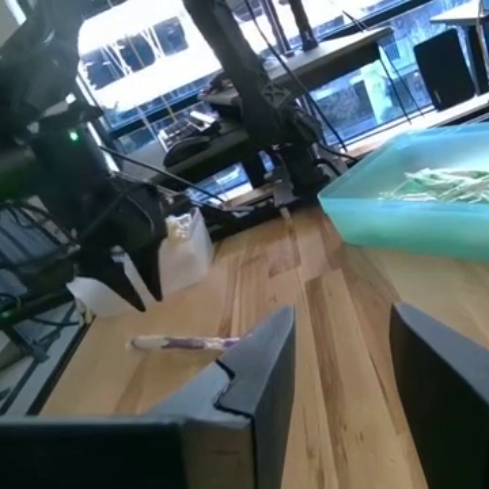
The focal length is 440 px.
lateral/vertical alignment correction for the toothbrush at (184, 344)
Give it in cm. Digits only. Positive means right and up.
(-14.3, -20.8)

How much farther forward along the approach axis is the toothbrush at (184, 344) than the fingertips? Give it in cm. Digits only.
30.5

